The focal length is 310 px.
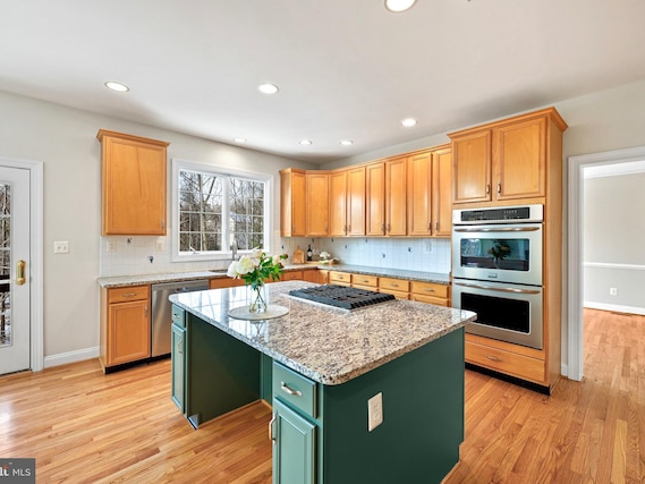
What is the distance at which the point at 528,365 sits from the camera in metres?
2.68

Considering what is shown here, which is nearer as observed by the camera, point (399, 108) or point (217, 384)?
point (217, 384)

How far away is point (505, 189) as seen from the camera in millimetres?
2810

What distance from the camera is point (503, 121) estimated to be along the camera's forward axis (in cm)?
279

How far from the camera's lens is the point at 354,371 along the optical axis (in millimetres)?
1029

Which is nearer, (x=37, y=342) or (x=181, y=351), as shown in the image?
(x=181, y=351)

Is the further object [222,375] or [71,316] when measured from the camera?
[71,316]

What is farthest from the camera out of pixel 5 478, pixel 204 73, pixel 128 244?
pixel 128 244

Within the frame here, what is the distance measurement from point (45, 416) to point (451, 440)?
2774mm

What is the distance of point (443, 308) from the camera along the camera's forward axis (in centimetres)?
190

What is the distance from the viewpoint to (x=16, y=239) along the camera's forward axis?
9.38ft

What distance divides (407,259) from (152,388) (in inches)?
129

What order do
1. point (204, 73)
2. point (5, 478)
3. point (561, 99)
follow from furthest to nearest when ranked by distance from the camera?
point (561, 99) → point (204, 73) → point (5, 478)

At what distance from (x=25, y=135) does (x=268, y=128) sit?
2315 mm

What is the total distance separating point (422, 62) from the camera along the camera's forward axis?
2.29 m

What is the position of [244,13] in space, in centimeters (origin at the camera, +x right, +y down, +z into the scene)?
(-45, -133, 179)

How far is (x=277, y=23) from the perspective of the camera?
1.88m

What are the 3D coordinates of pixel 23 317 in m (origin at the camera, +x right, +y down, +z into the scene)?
(-2.84, 0.72, 2.91)

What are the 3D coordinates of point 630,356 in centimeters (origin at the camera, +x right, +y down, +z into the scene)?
(336, 125, 340)

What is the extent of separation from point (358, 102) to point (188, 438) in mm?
3060

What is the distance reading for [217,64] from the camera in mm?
2311

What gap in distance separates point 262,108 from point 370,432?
115 inches

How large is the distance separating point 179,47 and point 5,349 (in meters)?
3.13
